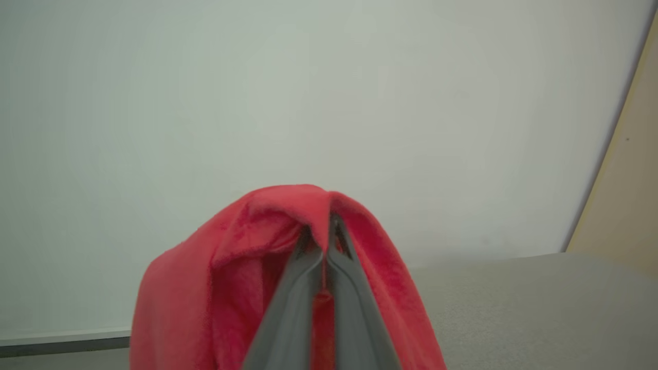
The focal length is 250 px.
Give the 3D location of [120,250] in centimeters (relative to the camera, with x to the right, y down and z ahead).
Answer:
(-49.3, 10.9, 58.0)

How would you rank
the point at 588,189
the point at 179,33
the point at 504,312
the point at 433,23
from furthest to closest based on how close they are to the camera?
the point at 588,189 → the point at 433,23 → the point at 179,33 → the point at 504,312

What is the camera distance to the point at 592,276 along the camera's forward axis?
0.512 metres

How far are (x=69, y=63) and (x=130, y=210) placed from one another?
0.309 meters

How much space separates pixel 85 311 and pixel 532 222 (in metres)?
1.414

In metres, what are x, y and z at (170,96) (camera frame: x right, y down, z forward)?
(-0.325, -0.224, 0.511)

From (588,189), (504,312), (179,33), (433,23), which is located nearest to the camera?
(504,312)

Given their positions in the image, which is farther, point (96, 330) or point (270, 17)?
point (96, 330)

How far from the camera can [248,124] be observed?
564 mm

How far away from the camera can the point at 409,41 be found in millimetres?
590

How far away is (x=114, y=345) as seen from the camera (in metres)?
0.644

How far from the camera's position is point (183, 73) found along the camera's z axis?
505 millimetres

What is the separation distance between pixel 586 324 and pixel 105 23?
0.998m

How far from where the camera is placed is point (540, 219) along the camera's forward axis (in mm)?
908

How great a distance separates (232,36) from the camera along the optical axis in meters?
0.505

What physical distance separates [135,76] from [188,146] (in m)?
0.160

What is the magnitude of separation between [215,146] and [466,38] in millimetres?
674

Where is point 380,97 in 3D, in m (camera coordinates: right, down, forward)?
(0.128, -0.265, 0.617)

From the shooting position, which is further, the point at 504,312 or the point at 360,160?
the point at 360,160

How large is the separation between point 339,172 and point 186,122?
14.34 inches

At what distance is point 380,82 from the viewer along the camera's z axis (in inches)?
23.85

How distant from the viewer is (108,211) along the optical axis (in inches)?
21.54

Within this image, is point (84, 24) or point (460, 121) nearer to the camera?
point (84, 24)
